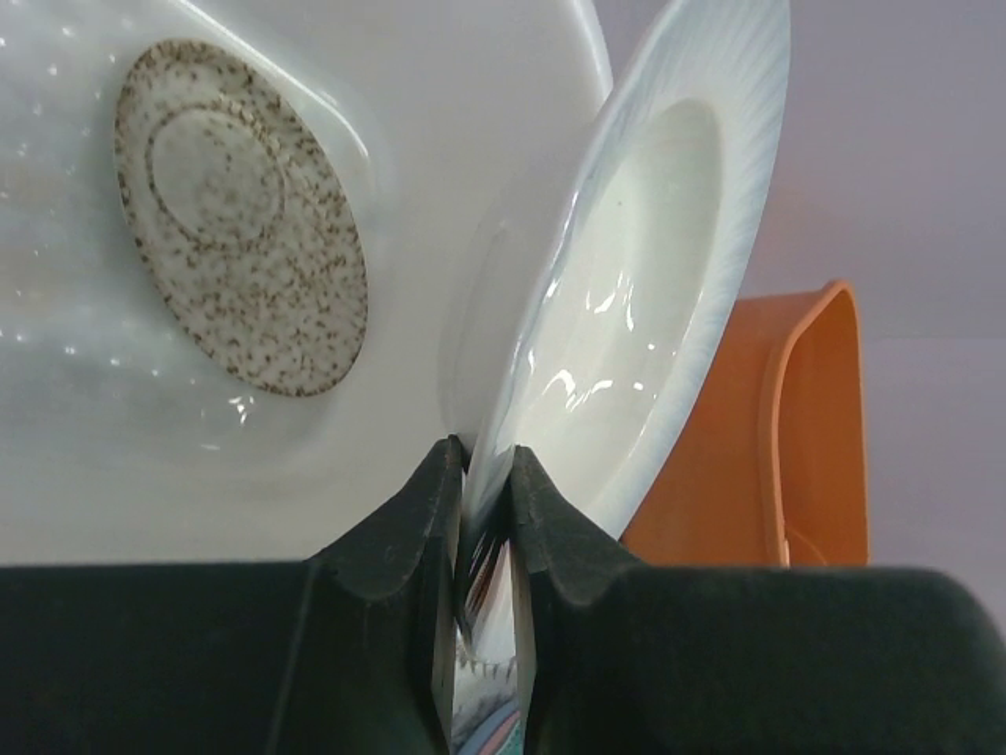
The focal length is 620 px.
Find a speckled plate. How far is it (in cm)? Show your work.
Location: (234, 213)
Endpoints: (161, 41), (318, 394)
Span in pixels = sqrt((318 - 161)**2 + (394 - 41)**2) = 386 px
Physical span ~ 17.7 cm
Distance = focal length * physical span / span in pixels = 620 * 17.7 / 386 = 28.4 cm
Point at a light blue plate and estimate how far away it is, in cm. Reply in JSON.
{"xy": [645, 282], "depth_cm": 21.8}
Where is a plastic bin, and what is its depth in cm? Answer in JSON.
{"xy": [110, 458], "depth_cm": 26.7}
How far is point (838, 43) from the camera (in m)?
0.41
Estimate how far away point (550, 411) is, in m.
0.21
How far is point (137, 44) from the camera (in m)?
0.27
